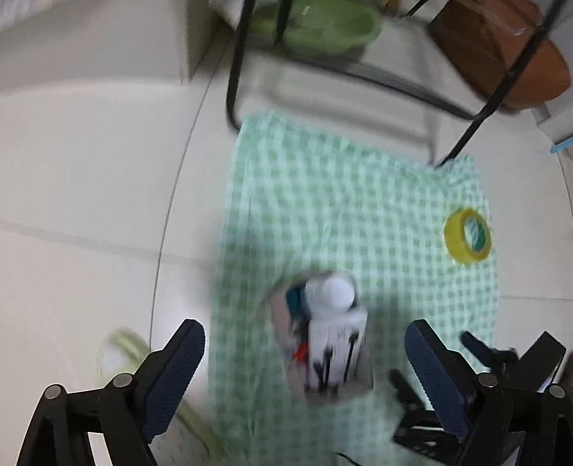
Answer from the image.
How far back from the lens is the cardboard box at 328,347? about 31.9 cm
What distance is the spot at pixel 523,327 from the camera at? about 54.2 cm
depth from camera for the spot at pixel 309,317 about 32.0 cm
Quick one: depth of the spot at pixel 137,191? about 42.6 cm
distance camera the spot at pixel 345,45 about 48.3 cm
